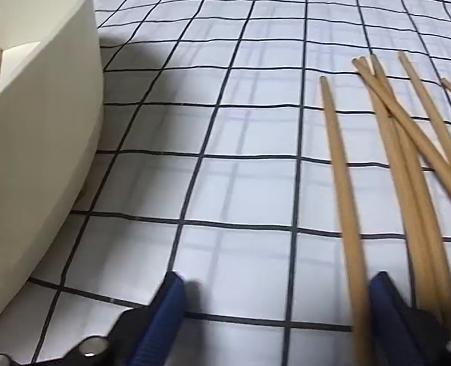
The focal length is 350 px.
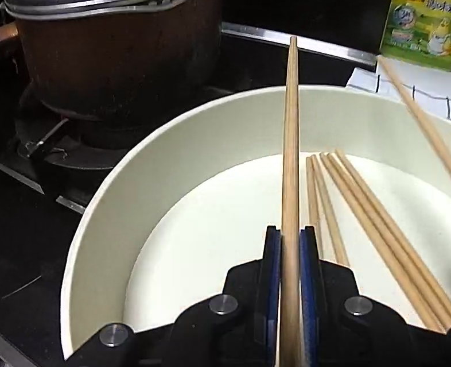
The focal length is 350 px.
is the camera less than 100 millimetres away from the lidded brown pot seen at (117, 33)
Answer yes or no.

No.

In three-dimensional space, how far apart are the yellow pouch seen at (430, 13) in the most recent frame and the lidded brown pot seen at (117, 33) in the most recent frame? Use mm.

Around 446 millimetres, point to point.

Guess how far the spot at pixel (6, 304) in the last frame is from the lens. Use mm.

Approximately 212 millimetres.

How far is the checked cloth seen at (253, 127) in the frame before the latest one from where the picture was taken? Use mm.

Its depth is about 179 millimetres.

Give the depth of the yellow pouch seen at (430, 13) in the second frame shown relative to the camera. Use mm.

I'd say 403 millimetres.

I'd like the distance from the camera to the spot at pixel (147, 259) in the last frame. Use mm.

Its depth is about 213 millimetres.

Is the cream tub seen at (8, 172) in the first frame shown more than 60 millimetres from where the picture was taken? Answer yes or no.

Yes.

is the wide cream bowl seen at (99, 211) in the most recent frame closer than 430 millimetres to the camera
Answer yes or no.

Yes.

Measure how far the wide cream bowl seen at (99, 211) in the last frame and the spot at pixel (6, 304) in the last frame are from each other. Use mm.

approx 131 millimetres

